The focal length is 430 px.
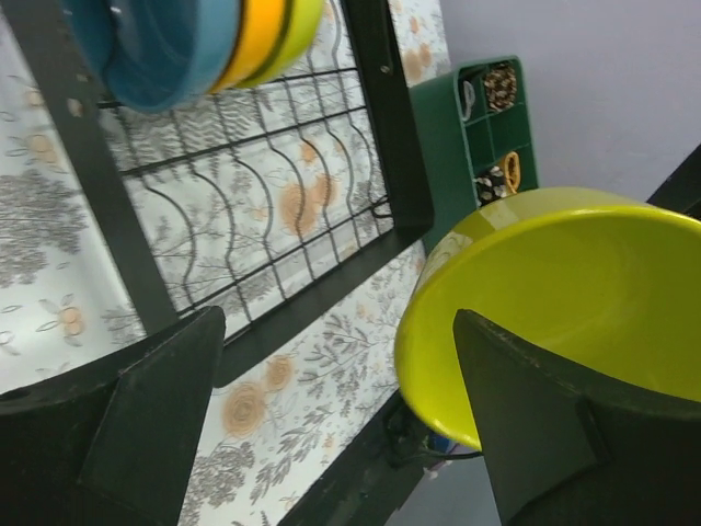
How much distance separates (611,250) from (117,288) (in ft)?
0.852

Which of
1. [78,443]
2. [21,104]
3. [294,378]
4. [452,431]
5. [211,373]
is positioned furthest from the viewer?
[294,378]

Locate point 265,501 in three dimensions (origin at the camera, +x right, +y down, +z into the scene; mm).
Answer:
(-62, 189, 345)

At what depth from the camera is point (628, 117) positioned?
1.811 feet

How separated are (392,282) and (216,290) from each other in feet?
0.759

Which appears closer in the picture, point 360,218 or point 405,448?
point 360,218

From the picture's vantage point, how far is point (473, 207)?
47.0 centimetres

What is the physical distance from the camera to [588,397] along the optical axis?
74 millimetres

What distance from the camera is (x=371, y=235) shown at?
0.454 metres

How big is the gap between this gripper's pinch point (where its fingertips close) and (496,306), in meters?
0.076

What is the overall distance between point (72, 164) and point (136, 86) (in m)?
0.055

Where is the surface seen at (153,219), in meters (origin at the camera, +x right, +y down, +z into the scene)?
(-0.122, -0.031, 0.278)

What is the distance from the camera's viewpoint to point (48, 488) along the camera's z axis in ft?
0.212

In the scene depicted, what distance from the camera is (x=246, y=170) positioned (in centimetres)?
33.5

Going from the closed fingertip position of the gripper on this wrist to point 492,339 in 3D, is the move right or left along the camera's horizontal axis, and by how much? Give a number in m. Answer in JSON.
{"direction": "right", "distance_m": 0.042}

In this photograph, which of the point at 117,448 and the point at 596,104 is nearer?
the point at 117,448

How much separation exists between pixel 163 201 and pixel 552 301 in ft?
0.784

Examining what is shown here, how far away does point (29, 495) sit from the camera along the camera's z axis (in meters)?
0.062

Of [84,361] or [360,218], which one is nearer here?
[84,361]

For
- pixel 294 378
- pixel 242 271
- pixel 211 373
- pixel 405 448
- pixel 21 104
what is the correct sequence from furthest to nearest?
pixel 405 448, pixel 294 378, pixel 242 271, pixel 21 104, pixel 211 373

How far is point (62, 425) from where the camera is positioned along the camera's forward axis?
2.60 inches

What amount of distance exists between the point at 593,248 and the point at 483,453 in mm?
93

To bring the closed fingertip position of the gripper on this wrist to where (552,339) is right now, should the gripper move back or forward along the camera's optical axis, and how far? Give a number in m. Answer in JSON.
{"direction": "forward", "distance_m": 0.039}

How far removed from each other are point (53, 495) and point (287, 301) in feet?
0.864

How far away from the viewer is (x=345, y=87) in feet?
1.375

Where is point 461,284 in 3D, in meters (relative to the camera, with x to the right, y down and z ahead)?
(0.049, 0.007, 0.174)

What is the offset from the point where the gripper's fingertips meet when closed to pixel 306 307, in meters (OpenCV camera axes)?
(-0.025, 0.011, 0.165)
